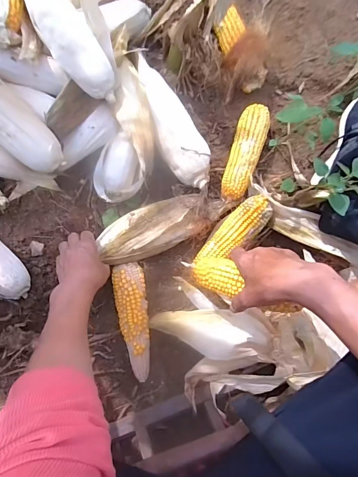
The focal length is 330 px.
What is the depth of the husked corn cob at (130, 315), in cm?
58.6
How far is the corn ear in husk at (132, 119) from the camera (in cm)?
58.0
